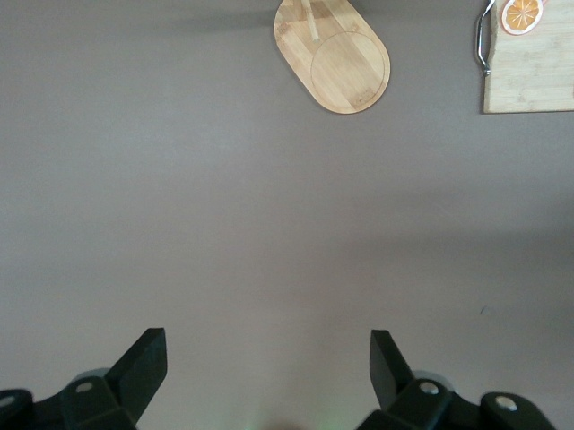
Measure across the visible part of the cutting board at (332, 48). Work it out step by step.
Real size ≈ 13.8 cm
Opposite edges: (297, 75), (367, 23)
Apparent size = √((367 − 297)² + (75 − 23)²) = 87 px
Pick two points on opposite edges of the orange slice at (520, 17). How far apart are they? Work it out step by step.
Real size ≈ 5.7 cm
Opposite edges: (501, 17), (540, 17)
Apparent size = 540 − 501 = 39 px
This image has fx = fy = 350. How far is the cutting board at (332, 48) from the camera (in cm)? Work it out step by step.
Distance from the camera = focal length × real size ÷ apparent size = 350 × 13.8 ÷ 87 = 55.5 cm
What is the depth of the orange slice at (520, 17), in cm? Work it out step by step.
Distance from the camera = focal length × real size ÷ apparent size = 350 × 5.7 ÷ 39 = 51.2 cm
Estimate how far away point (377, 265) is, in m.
0.633
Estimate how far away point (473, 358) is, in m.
0.657
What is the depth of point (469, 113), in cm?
58.1
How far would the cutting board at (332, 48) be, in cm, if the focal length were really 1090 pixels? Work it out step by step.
Distance from the camera = focal length × real size ÷ apparent size = 1090 × 13.8 ÷ 87 = 172.9 cm
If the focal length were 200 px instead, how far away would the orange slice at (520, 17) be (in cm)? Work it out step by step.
Distance from the camera = focal length × real size ÷ apparent size = 200 × 5.7 ÷ 39 = 29.2 cm
